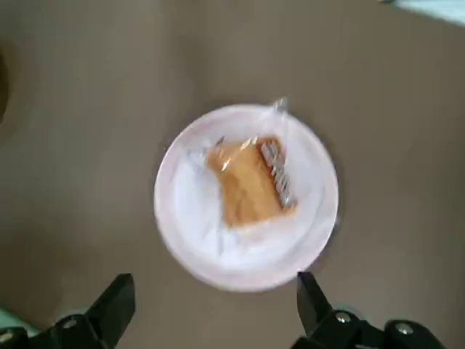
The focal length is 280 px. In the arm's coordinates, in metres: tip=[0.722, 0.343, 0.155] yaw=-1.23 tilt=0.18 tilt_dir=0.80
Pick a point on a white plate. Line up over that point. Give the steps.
White plate: at (188, 240)
Where the gripper would land: (236, 233)
Gap right in the picture ≈ -0.052 m
Gap up in the picture ≈ -0.008 m
Picture right, in the arm's axes = (cos(yaw), sin(yaw)) = (cos(-1.23), sin(-1.23)) = (0.334, -0.942)
Picture up, in the arm's axes = (-sin(yaw), cos(yaw)) = (0.942, 0.334)
Move = gap right × picture right + gap up × picture up = -0.052 × (0.334, -0.942) + (-0.008) × (0.942, 0.334) = (-0.025, 0.046) m
New position = tip + move = (0.722, 0.343) + (-0.025, 0.046) = (0.697, 0.389) m
Length of the move = √((-0.025)² + 0.046²) = 0.052 m
Already lined up (within 0.02 m)? 0.052 ≥ 0.02, so no
